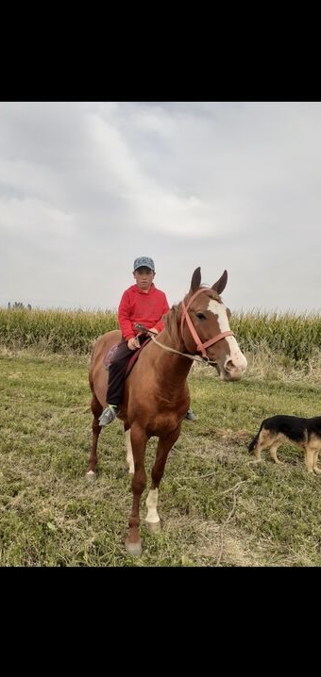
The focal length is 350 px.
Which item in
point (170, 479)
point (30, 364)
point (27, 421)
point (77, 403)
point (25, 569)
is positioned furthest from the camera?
point (30, 364)

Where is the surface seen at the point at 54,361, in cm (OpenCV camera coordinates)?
(-387, 84, 1273)

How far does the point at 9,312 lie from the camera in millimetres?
16519

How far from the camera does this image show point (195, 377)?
1046 centimetres

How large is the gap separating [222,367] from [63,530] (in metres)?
2.32

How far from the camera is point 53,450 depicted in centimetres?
516

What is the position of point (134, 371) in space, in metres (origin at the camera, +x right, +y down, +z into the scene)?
(-0.26, 0.34, 3.54)

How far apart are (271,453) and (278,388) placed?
456cm

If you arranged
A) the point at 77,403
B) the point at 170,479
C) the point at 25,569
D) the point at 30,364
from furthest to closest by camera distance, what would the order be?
the point at 30,364, the point at 77,403, the point at 170,479, the point at 25,569

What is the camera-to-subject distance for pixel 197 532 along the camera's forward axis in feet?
11.4

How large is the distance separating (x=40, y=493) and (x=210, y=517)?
1.93 meters

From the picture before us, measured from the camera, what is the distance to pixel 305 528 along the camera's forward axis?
3543 millimetres

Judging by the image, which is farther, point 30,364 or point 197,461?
point 30,364

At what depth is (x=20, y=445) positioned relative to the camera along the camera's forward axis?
17.2ft

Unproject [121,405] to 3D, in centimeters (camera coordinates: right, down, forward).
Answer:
(-44, 76, 393)

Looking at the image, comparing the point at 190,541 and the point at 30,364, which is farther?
the point at 30,364

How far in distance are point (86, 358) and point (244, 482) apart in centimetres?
965

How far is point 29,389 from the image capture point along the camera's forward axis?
825 cm

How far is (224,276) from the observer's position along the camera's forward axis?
280 cm

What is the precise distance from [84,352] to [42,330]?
94.1 inches

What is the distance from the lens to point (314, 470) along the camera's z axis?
4925 millimetres

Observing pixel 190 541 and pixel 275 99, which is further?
pixel 190 541

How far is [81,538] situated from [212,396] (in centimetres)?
527
